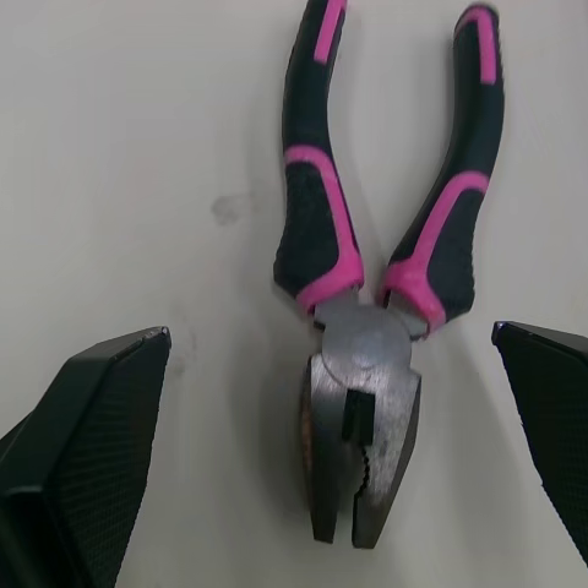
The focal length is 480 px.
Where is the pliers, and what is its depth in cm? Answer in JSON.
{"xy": [360, 385], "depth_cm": 10.9}
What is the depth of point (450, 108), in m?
0.150
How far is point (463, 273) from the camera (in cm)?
12.0
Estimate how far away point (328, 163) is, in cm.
12.8
